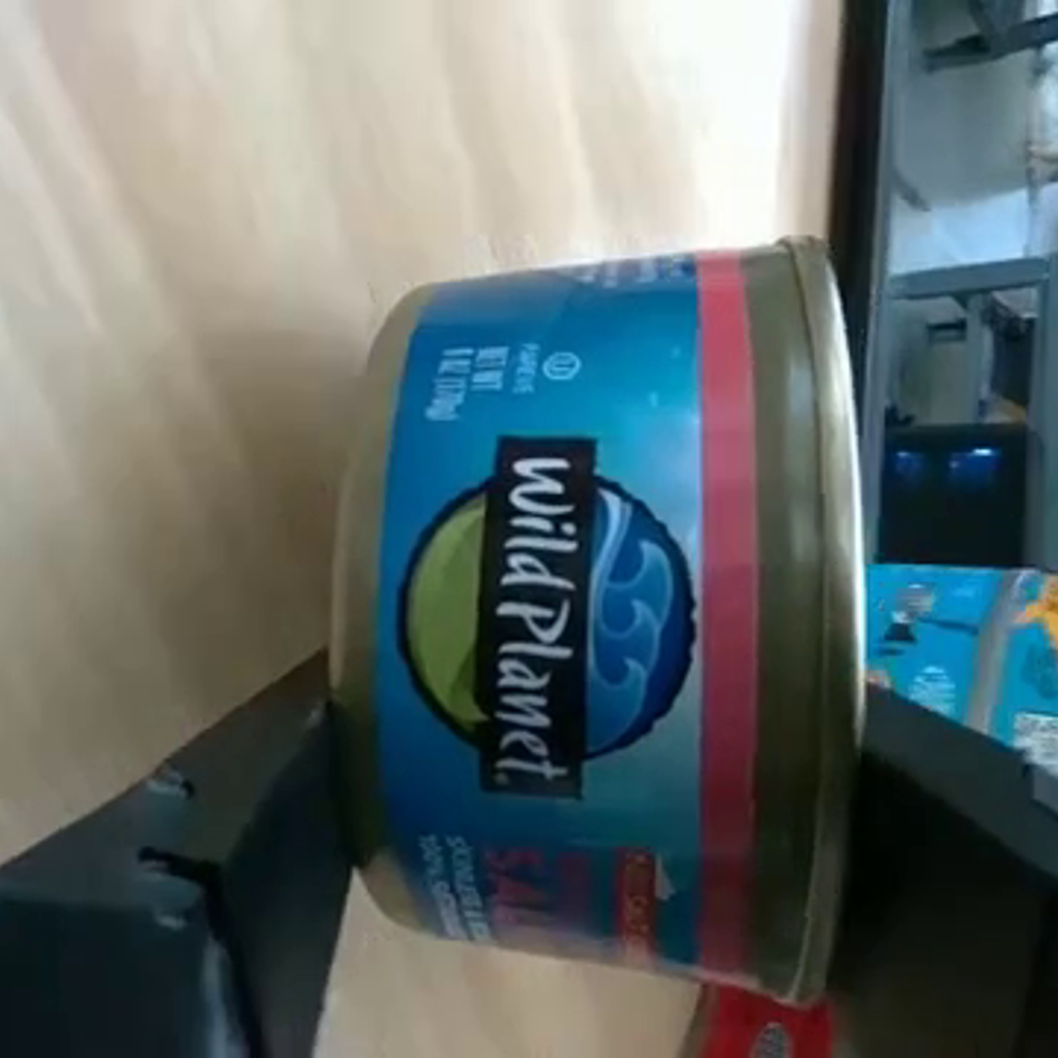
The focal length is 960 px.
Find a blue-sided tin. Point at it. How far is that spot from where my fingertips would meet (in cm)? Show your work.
Where the fingertips would meet: pixel (552, 689), depth ≈ 10.9 cm
Blue-sided tin: pixel (595, 621), depth ≈ 8.0 cm
Ahead = object depth − fingertip depth = 8.0 − 10.9 = -2.9 cm
Right of the fingertips ≈ 0.1 cm
Down from the fingertips ≈ -1.1 cm
Total distance = √(ahead² + right² + down²) = √((-2.9)² + 0.1² + (-1.1)²) = 3.1 cm
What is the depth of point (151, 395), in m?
0.118
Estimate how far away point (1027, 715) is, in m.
0.148
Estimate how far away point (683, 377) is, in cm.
8.3
